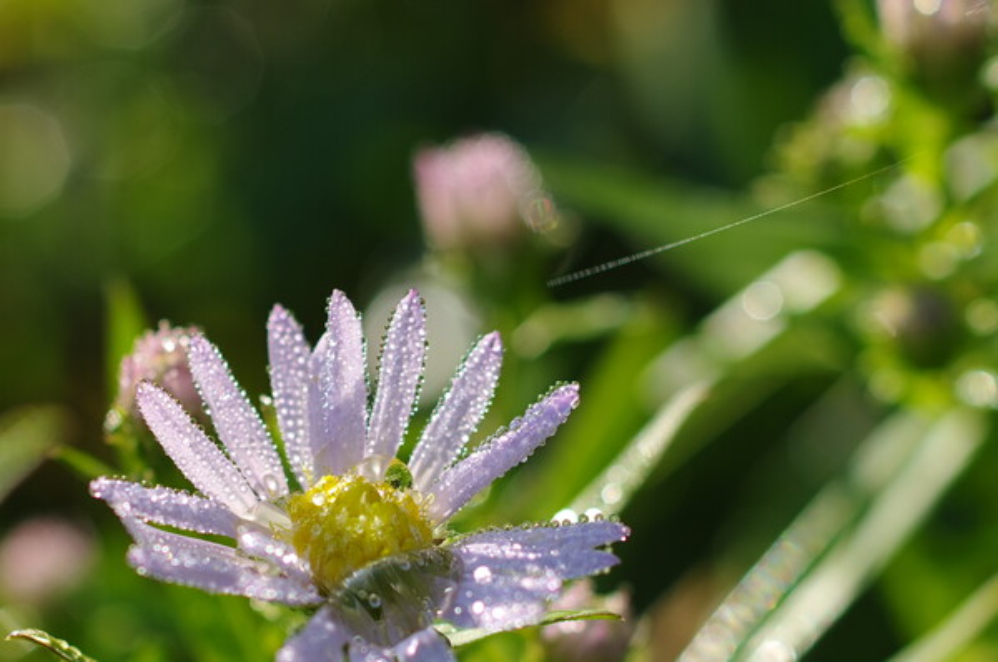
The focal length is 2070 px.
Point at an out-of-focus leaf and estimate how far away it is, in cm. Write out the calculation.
Location: (687, 218)
Edge pixels: (544, 178), (827, 245)
Apparent size = √((827 - 544)² + (245 - 178)²) = 291 px
Physical size ≈ 2.1 cm
Distance from the camera = focal length × physical size / apparent size = 2070 × 2.1 / 291 = 14.9 cm
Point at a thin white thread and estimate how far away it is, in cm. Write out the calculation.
Location: (711, 232)
Edge pixels: (548, 285), (914, 155)
Apparent size = √((914 - 548)² + (285 - 155)²) = 388 px
Physical size ≈ 2.1 cm
Distance from the camera = focal length × physical size / apparent size = 2070 × 2.1 / 388 = 11.2 cm
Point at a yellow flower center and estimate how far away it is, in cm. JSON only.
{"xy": [355, 526], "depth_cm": 9.1}
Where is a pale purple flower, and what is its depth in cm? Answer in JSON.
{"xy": [479, 193], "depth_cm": 14.0}
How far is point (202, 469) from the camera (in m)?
0.090
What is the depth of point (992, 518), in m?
0.145
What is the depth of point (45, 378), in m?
0.183
